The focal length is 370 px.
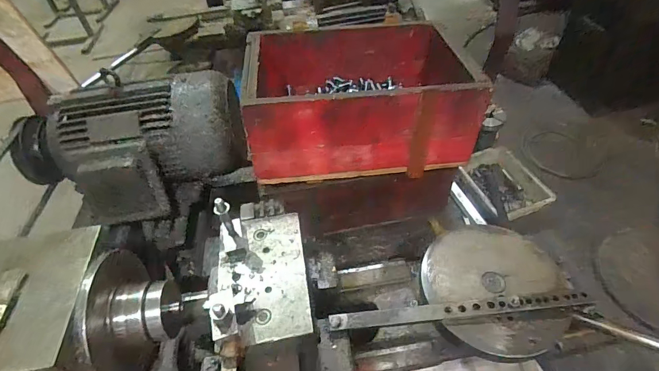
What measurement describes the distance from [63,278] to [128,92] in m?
0.36

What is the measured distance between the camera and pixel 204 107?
0.63 m

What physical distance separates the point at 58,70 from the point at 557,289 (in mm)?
993

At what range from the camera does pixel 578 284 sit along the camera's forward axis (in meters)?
1.53

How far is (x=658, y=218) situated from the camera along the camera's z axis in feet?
5.02

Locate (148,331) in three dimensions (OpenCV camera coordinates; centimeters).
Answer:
(-19.5, 15.8, 40.4)

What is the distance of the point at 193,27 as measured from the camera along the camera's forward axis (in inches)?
47.87

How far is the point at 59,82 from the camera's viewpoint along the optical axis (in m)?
0.80

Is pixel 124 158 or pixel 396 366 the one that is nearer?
pixel 396 366

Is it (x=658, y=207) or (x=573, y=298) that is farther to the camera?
(x=658, y=207)

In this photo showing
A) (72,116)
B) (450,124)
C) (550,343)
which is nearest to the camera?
(550,343)

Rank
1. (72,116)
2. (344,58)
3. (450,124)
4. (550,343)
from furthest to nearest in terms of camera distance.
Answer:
(344,58) > (72,116) > (450,124) > (550,343)

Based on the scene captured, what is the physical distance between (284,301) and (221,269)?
0.10 meters

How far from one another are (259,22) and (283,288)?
849 millimetres

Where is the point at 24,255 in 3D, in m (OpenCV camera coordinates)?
(-0.333, 0.076, 0.408)

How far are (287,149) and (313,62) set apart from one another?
0.24m

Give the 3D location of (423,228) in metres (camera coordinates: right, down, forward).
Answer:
(0.189, 0.087, 0.748)

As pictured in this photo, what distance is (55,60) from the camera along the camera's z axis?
0.77 meters

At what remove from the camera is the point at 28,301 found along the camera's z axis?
368mm

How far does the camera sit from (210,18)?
1.24 m

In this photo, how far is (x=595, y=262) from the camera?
1465mm

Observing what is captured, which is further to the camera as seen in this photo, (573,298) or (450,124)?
(450,124)

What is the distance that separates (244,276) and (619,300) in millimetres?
1529
